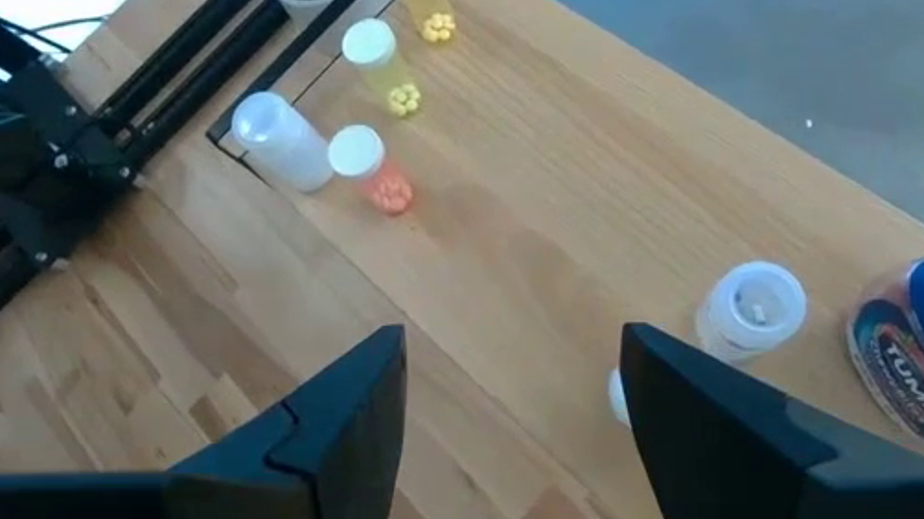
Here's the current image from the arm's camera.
Question: Compute the real length of the white-capped bottle near column 277, row 135. (Unit: millimeters)
Answer: ~64 mm.

Question: Guess how far the white-capped bottle near column 277, row 135 is from the lens. (Unit: millimeters)
Answer: ~302 mm.

Question: Looking at the white cap near column 358, row 146, how wide is it in millimeters?
Answer: ~28 mm.

Question: the white-capped bottle near column 277, row 135 how wide
(Unit: millimeters)
Answer: ~34 mm.

